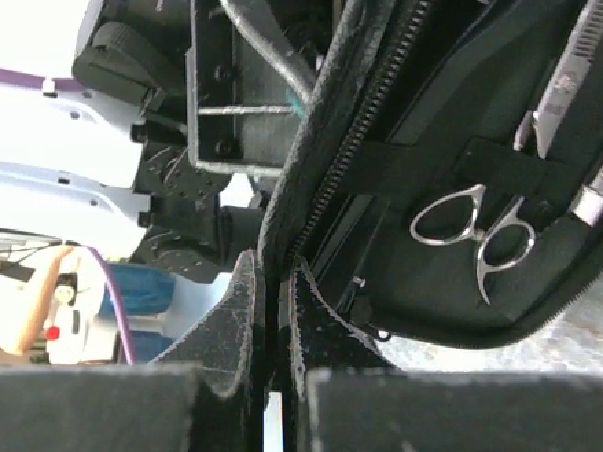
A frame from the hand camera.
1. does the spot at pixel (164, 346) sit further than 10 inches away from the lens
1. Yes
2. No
1
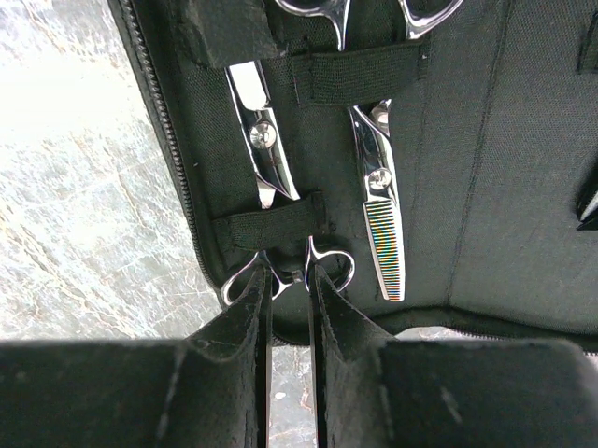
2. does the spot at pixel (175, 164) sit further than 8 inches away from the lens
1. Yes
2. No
2
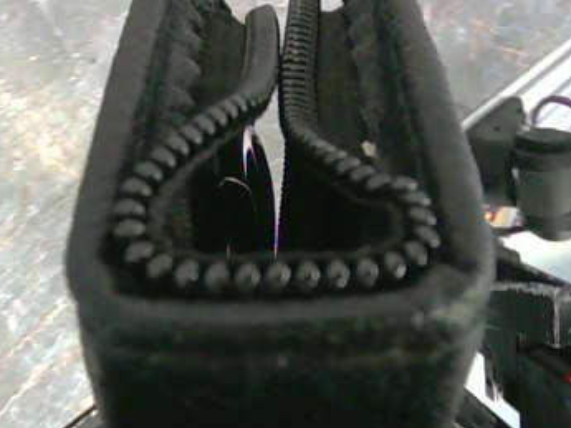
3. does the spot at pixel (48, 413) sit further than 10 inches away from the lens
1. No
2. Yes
2
